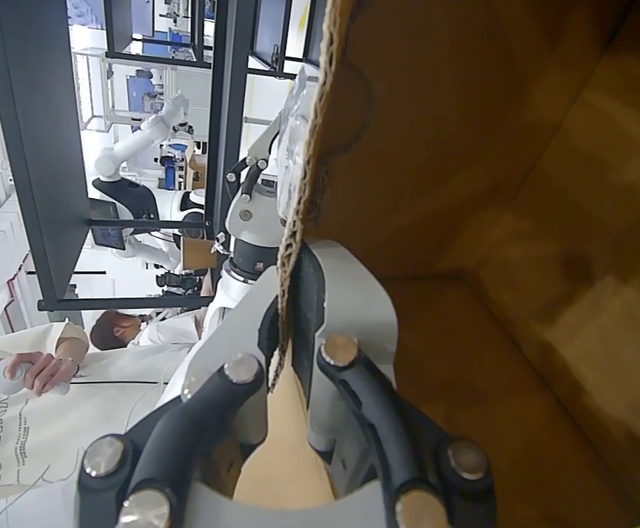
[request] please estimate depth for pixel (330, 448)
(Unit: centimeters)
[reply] 8.8cm
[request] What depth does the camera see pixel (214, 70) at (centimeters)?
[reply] 76.2cm
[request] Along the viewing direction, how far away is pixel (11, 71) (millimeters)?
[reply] 458mm
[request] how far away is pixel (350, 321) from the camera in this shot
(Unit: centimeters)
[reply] 8.9cm
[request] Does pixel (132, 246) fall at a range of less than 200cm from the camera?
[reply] yes
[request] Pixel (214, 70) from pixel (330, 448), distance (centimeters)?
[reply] 84.5cm
